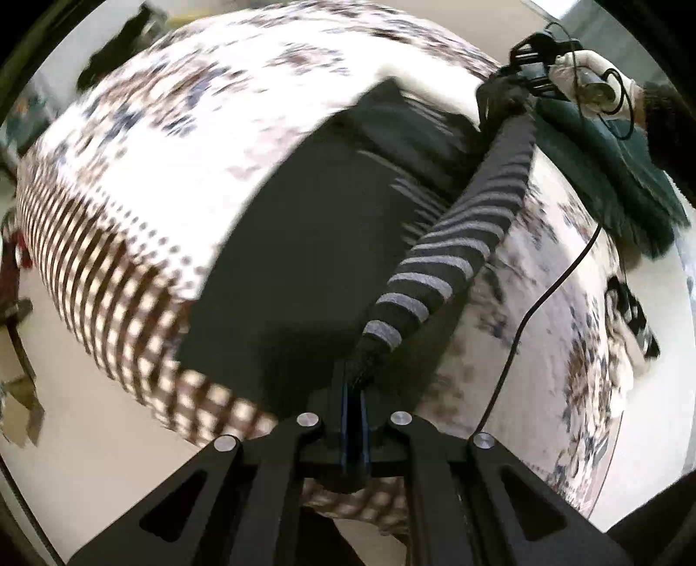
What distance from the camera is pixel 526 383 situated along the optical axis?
31.7cm

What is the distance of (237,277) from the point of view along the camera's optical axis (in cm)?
23.8

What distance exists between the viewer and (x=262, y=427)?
214 mm

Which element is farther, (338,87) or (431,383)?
(338,87)

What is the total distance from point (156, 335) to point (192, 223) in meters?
0.125

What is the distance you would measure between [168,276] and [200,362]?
0.308 ft

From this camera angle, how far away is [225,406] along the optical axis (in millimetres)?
213

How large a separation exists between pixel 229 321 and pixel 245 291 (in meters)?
0.032

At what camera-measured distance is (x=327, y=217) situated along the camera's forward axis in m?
0.277

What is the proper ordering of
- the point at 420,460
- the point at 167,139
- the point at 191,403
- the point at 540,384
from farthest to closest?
the point at 540,384, the point at 167,139, the point at 191,403, the point at 420,460

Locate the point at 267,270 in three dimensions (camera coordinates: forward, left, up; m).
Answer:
(0.245, 0.079, 0.023)

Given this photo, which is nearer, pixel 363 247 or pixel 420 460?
pixel 420 460

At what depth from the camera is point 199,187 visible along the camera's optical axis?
25.9 cm

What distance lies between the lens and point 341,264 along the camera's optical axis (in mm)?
264

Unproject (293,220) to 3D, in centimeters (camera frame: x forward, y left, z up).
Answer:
(26.7, 5.9, 7.8)

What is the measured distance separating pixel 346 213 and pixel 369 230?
31 millimetres

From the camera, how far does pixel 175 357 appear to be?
8.29 inches

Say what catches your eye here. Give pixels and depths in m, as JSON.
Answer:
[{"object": "striped sweater", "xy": [313, 244], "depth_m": 0.263}, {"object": "flowered bedspread", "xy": [144, 144], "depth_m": 0.252}]
